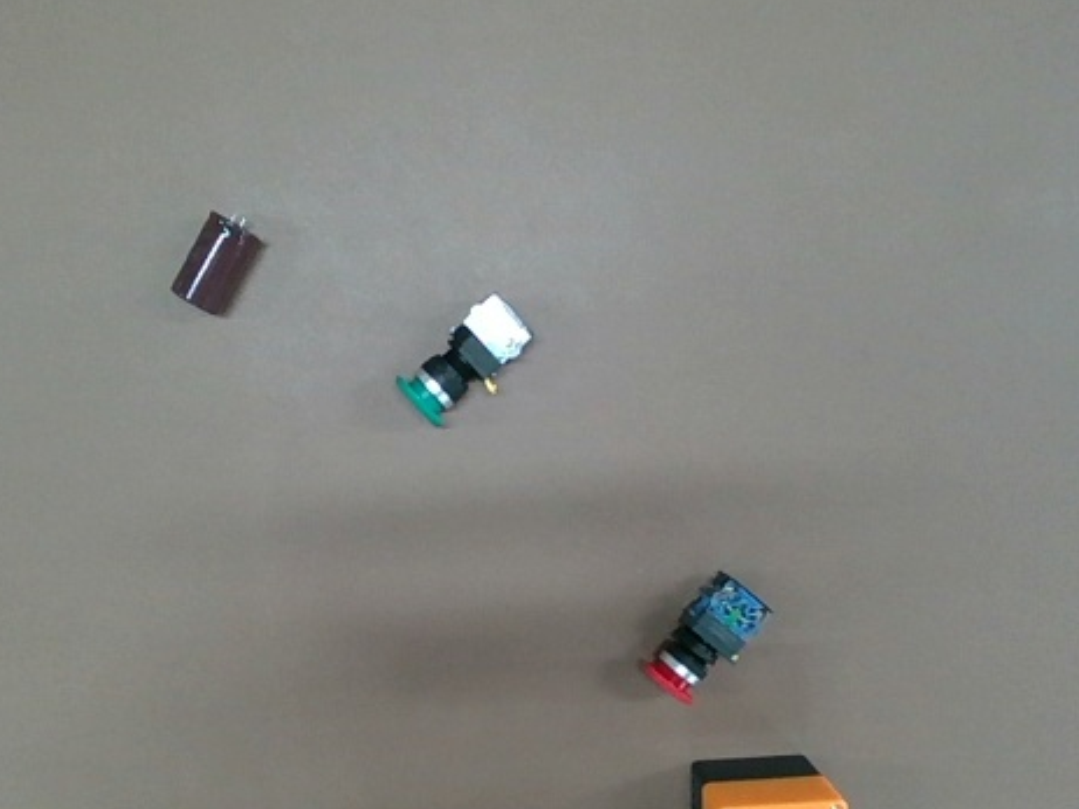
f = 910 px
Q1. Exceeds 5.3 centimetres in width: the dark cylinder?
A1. no

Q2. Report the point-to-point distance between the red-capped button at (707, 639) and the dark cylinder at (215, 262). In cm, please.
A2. ~35.9 centimetres

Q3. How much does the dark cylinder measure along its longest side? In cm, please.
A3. ~5.4 centimetres

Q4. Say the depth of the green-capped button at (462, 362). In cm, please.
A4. ~51.5 centimetres

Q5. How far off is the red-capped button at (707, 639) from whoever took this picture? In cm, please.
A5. ~53.9 centimetres

